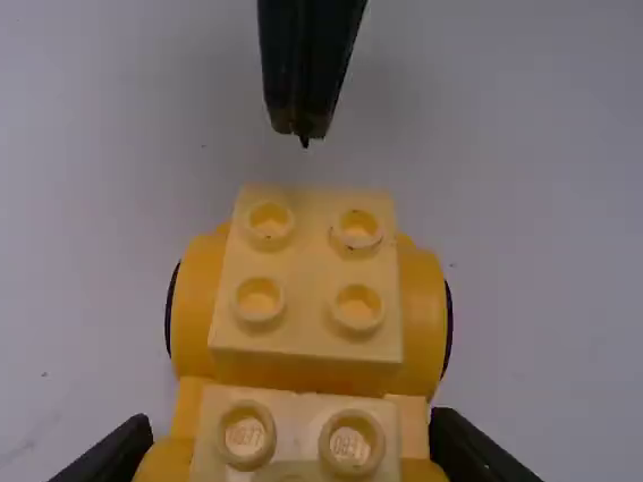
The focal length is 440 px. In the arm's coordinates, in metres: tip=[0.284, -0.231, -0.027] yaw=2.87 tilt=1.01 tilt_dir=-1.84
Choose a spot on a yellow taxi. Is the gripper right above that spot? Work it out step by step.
Yellow taxi: at (309, 319)
Spot straight below the gripper: (292, 437)
Error right in the picture ≈ 0.003 m
Error up in the picture ≈ 0.012 m
Picture right, in the arm's axes = (cos(yaw), sin(yaw)) = (cos(2.87), sin(2.87)) = (-0.963, 0.268)
Picture up, in the arm's axes = (-sin(yaw), cos(yaw)) = (-0.268, -0.963)
Move = error right * picture right + error up * picture up = 0.003 * (-0.963, 0.268) + 0.012 * (-0.268, -0.963) = (-0.006, -0.011) m
New position = tip + move = (0.284, -0.231) + (-0.006, -0.011) = (0.278, -0.242) m
Length of the move = sqrt((-0.006)^2 + (-0.011)^2) = 0.013 m
Lined up (within 0.02 m)? 0.013 < 0.02, so yes
